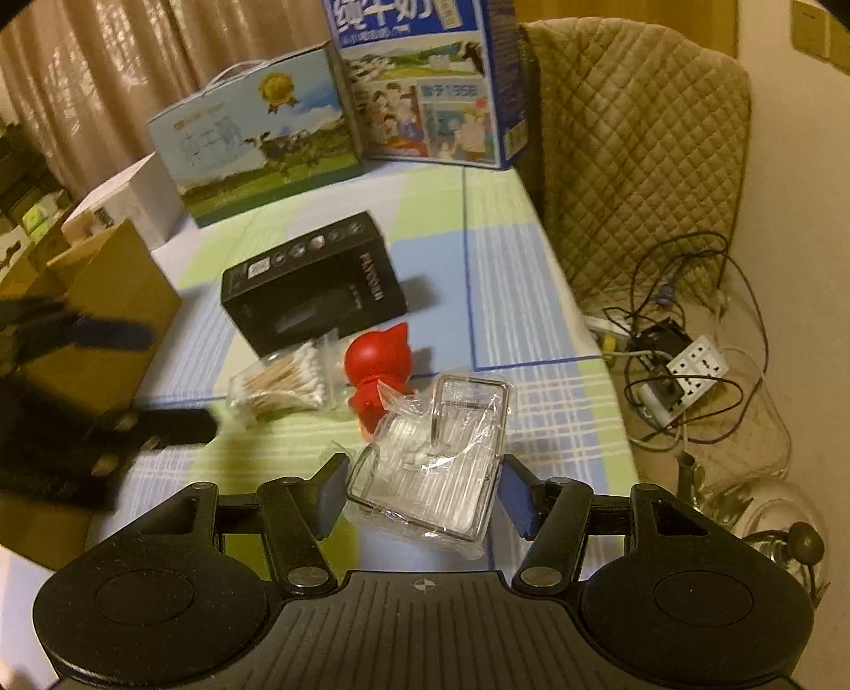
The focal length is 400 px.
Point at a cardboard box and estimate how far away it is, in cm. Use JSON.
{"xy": [270, 132], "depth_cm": 42.8}
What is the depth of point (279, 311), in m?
0.278
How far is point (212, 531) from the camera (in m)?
0.067
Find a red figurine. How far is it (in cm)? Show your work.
Position in the image: (379, 355)
Edge pixels: (350, 382), (411, 375)
Apparent size = √((411 − 350)² + (382 − 375)²) = 61 px
Physical size ≈ 4.0 cm
Depth = focal length × physical size / apparent size = 400 × 4.0 / 61 = 26.2 cm
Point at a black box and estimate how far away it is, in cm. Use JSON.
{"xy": [329, 278], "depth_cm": 27.3}
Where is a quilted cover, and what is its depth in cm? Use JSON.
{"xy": [644, 113], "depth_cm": 44.0}
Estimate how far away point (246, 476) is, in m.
0.254
